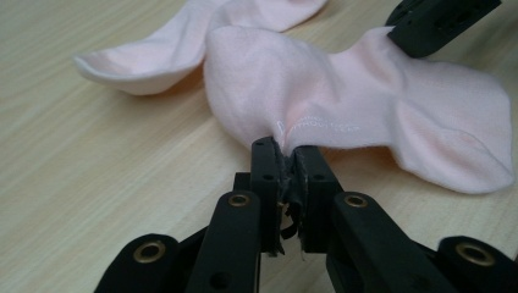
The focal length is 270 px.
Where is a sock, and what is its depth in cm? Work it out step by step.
Position in the image: (362, 97)
Opposite edges: (206, 63), (509, 128)
Span in pixels = sqrt((509 - 206)^2 + (128 - 63)^2) = 310 px
Actual span ≈ 14.2 cm
Depth = focal length * actual span / span in pixels = 270 * 14.2 / 310 = 12.4 cm
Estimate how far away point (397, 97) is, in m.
0.121
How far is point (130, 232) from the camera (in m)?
0.120
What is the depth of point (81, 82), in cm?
17.1
